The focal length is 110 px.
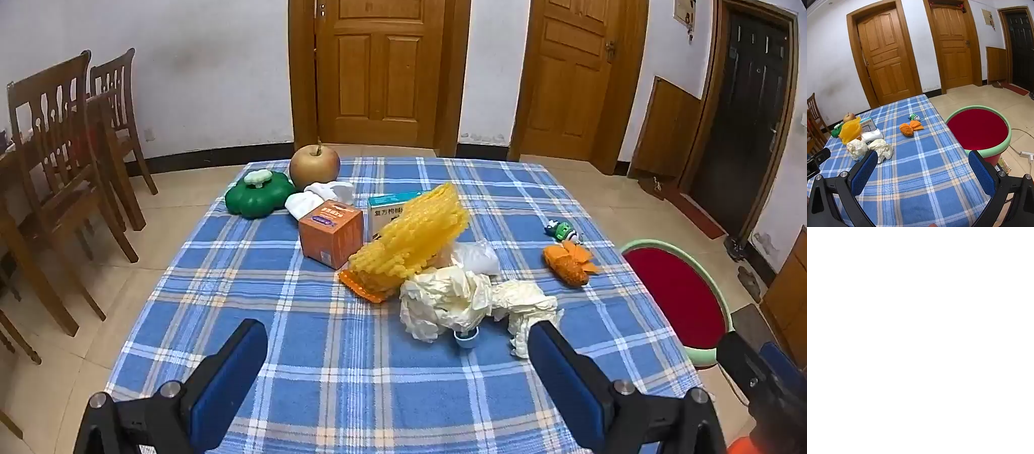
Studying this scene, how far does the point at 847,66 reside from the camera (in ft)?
4.528

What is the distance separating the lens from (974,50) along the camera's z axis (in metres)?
1.717

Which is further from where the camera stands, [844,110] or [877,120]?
[844,110]

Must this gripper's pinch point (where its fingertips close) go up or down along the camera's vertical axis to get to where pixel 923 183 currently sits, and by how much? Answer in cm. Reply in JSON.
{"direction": "down", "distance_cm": 8.7}

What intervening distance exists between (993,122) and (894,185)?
1.309 feet

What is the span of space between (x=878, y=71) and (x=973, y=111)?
1913 mm

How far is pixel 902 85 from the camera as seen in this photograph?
199.5 cm

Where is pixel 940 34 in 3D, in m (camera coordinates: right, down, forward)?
(0.357, -1.511, 1.619)

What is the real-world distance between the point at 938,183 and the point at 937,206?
4.6cm

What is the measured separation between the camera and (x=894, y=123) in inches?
15.16

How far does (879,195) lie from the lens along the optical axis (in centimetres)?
15.8

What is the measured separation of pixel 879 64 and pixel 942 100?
1.337 m

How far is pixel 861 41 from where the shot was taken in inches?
57.64

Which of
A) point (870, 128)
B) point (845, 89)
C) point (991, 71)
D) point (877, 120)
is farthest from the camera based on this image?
point (991, 71)

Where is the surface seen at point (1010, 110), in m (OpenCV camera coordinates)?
(1.247, -0.059, 1.111)

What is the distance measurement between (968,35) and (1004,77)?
1373mm

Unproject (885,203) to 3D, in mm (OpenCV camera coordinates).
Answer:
(-68, 166, 140)

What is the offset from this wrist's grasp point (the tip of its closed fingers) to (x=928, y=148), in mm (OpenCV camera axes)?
(14, 39, 121)

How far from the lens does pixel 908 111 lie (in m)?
0.435

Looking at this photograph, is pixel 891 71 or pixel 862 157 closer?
pixel 862 157

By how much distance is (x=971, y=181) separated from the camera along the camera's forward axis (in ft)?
0.491

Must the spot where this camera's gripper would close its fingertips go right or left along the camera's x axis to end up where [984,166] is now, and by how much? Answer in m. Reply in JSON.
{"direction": "right", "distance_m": 0.047}

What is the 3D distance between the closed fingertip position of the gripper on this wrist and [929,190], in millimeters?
98

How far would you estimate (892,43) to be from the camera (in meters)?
1.592

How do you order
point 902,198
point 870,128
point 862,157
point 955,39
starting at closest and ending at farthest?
point 902,198 < point 862,157 < point 870,128 < point 955,39

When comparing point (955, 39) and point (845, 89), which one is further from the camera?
point (955, 39)

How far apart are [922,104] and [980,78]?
2.074 metres
